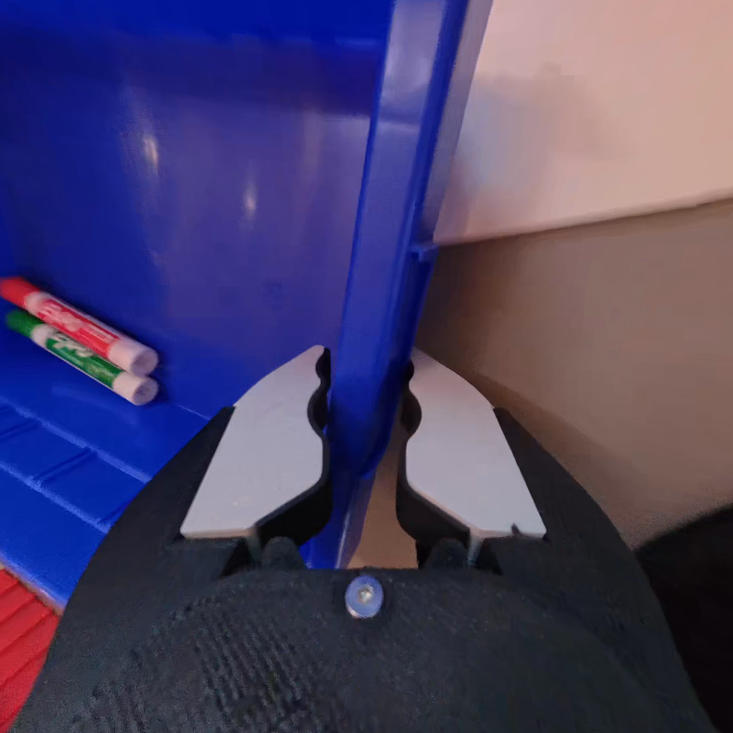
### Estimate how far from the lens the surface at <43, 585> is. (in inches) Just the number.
4.9

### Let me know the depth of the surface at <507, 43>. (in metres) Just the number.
0.100

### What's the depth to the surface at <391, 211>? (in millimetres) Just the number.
81

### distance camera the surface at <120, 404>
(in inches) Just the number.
8.1

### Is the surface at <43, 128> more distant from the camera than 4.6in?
yep

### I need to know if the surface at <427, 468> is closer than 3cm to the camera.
nope

